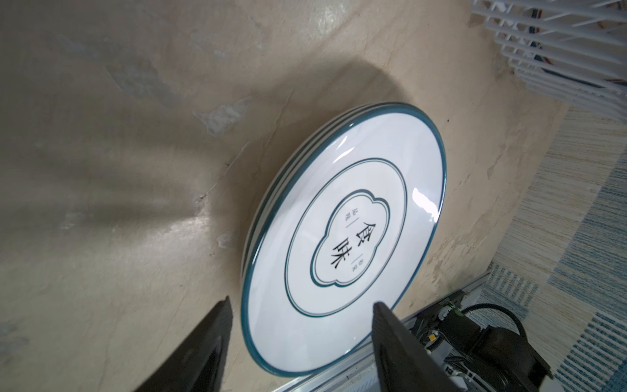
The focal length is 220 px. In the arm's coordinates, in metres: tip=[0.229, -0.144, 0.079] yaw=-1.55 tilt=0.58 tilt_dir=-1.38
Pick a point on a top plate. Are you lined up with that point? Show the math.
Top plate: pixel (340, 244)
Going straight down, the gripper lands at: (269, 266)
Gap right in the picture ≈ 0.067 m
Gap up in the picture ≈ -0.019 m, after correcting for the viewing angle (in raw pixels, the point is above the landing spot)
Picture right, in the arm's axes = (cos(yaw), sin(yaw)) = (cos(-1.55), sin(-1.55)) = (0.021, -1.000)
Picture up, in the arm's axes = (-sin(yaw), cos(yaw)) = (1.000, 0.021)
Move = gap right × picture right + gap up × picture up = 0.067 × (0.021, -1.000) + (-0.019) × (1.000, 0.021) = (-0.018, -0.067) m
Goal = tip + move = (0.229, -0.144) + (-0.018, -0.067) = (0.211, -0.211) m
Length of the move = √((-0.018)² + (-0.067)²) = 0.069 m
Lined up (within 0.02 m)? 0.069 ≥ 0.02, so no
